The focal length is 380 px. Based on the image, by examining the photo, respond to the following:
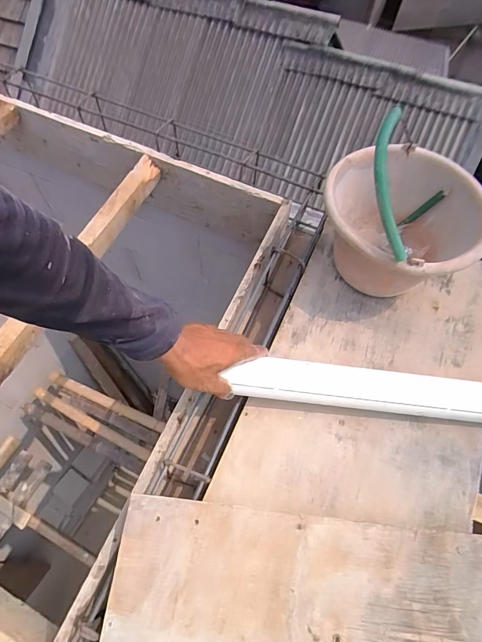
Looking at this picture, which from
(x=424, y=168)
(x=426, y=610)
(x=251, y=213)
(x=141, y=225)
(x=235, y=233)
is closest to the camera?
(x=426, y=610)

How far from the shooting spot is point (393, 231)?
51.3 cm

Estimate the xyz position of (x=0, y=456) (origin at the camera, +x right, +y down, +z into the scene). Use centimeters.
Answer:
(-115.3, 65.2, 183.4)

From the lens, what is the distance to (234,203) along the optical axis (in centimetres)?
88.7

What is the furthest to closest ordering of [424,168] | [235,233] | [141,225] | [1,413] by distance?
[1,413] → [141,225] → [235,233] → [424,168]

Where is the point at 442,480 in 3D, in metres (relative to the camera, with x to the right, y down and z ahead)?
(0.291, 0.231, 0.553)

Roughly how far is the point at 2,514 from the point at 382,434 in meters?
1.879

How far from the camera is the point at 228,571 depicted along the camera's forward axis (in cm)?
47.0

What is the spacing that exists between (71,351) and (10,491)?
0.804 m

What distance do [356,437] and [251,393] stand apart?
181 mm

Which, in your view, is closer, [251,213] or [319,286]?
[319,286]

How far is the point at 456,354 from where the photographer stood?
64.2cm

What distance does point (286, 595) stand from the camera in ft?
1.505

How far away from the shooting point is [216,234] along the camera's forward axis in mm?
1027

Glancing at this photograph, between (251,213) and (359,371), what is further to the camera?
(251,213)

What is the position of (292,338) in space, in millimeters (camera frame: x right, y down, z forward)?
(88, 31, 658)

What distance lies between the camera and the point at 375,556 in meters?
0.478

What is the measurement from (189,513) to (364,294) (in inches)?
18.23

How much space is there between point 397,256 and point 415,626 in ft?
1.484

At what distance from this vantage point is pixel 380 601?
0.457 m

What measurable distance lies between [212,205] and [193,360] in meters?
0.584

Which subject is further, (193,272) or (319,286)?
(193,272)

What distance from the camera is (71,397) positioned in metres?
2.022
